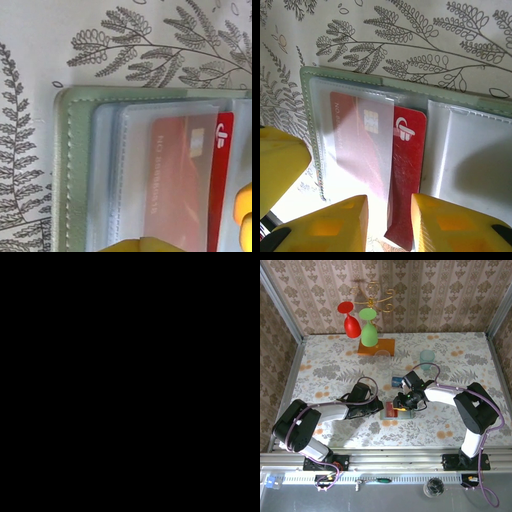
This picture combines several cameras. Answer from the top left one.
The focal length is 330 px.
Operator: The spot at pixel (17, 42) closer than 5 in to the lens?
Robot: Yes.
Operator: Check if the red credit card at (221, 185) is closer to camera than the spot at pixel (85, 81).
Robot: No.
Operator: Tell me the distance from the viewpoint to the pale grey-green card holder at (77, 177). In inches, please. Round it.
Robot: 4 in.
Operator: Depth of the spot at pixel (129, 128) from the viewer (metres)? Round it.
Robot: 0.10 m.
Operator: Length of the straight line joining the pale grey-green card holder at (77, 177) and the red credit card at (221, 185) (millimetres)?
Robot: I'd say 76 mm.
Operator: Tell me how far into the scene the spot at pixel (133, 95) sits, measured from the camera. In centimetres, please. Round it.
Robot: 11 cm from the camera.
